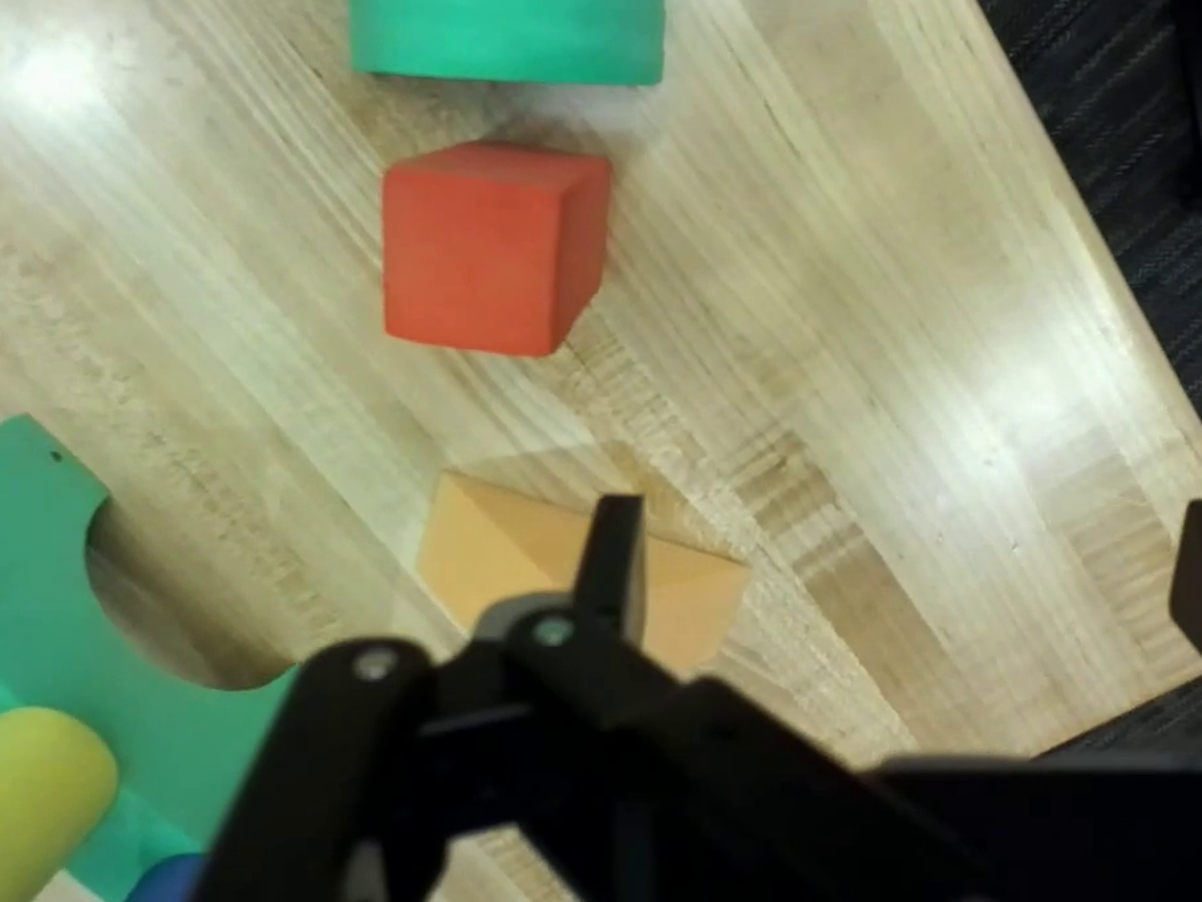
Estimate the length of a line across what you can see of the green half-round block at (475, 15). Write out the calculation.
Physical size ≈ 7.7 cm
Endpoints: (349, 15), (663, 15)
Apparent size = 663 - 349 = 314 px
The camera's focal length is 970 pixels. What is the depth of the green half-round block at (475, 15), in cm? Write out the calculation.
Distance = focal length · physical size / apparent size = 970 · 7.7 / 314 = 23.8 cm
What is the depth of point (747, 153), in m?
0.27
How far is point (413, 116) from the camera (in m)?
0.27
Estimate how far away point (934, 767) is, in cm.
9.5
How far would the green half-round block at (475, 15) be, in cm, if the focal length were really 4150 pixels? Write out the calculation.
Distance = focal length · physical size / apparent size = 4150 · 7.7 / 314 = 101.8 cm
